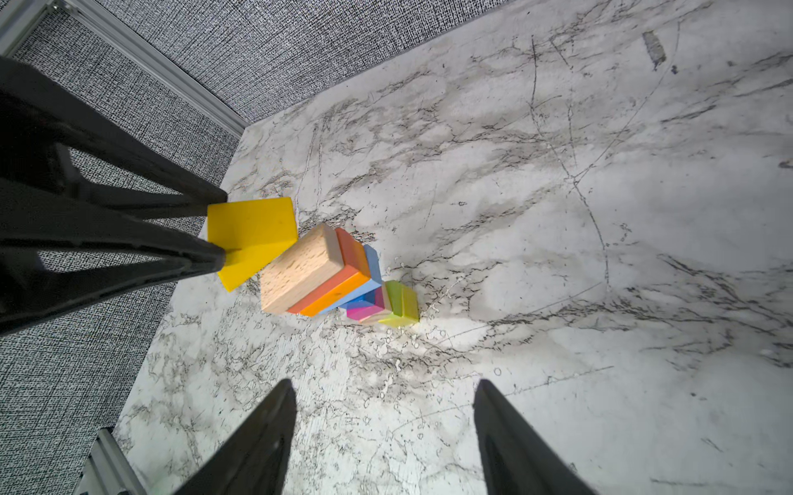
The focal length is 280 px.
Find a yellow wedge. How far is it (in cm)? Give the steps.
Location: (252, 227)
Endpoints: (247, 201), (257, 271)
Apparent size = sqrt((257 - 247)**2 + (271 - 201)**2) = 71 px
Actual size ~ 3.5 cm
Distance = focal length * actual size / apparent size = 280 * 3.5 / 71 = 13.8 cm
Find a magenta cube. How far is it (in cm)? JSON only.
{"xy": [364, 310], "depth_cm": 22.4}
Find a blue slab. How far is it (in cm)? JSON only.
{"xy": [372, 265], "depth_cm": 20.2}
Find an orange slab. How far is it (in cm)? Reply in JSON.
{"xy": [339, 287], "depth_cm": 18.5}
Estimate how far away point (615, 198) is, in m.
0.221
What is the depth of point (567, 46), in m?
0.296
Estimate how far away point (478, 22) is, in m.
0.391
